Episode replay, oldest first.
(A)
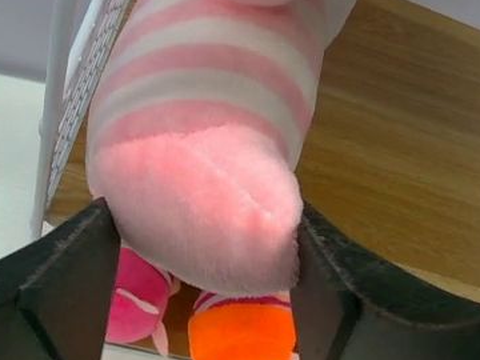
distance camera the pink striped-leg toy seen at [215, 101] 12.4 cm or so.
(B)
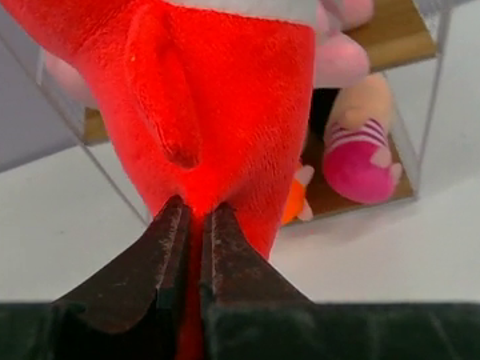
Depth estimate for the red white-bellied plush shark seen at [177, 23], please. Depth: 13.2 cm.
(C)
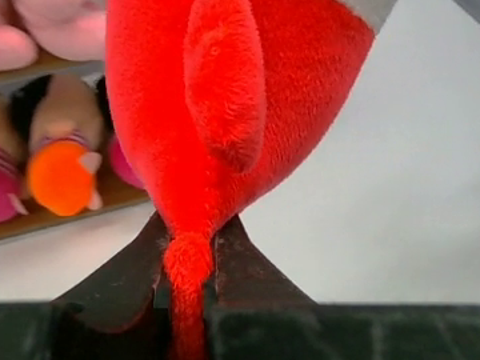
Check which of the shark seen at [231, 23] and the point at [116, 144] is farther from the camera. That's the point at [116, 144].
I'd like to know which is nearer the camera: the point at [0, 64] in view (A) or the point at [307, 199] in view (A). It looks like the point at [307, 199] in view (A) is nearer.
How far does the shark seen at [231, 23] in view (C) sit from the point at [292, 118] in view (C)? ~2.6 cm
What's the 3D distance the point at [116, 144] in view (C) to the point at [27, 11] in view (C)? Roughly 21.0 cm.
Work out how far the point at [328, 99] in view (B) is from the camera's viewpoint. 57.8 cm, roughly.
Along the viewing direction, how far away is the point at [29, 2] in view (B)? Maybe 13.0 cm.
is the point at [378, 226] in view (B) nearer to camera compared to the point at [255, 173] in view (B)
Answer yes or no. No.
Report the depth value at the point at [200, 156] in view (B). It's 13.4 cm away.
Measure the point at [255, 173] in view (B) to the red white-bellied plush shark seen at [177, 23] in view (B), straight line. That's roughly 4.5 cm.
